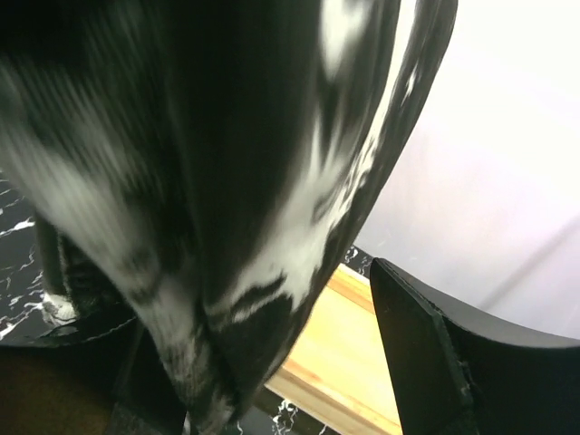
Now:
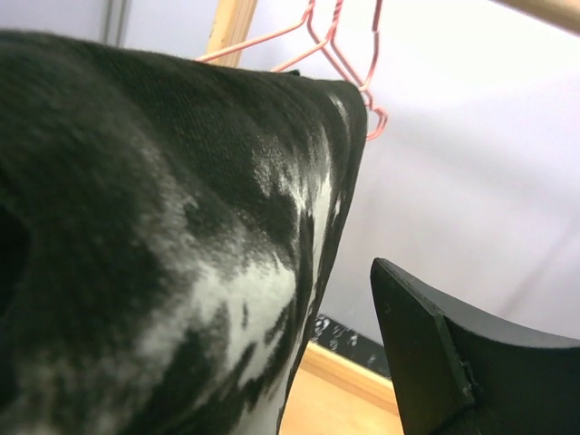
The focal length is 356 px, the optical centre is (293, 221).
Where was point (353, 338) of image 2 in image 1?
hidden
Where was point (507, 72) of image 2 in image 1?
out of view
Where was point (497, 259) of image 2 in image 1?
[542, 197]
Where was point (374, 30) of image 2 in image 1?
out of view
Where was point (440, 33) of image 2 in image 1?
out of view
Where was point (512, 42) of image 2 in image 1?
out of view
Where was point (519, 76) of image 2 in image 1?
out of view
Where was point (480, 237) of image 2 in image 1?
[528, 173]
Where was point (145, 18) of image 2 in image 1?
out of view
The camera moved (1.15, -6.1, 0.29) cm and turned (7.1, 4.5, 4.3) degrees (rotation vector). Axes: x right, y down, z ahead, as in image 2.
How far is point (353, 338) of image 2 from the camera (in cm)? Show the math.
In image 1: hidden, so can't triangulate
Depth by eye ≈ 72.6 cm
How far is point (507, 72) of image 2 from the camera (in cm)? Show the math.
In image 1: out of view, so can't triangulate
Depth by eye ≈ 52.0 cm
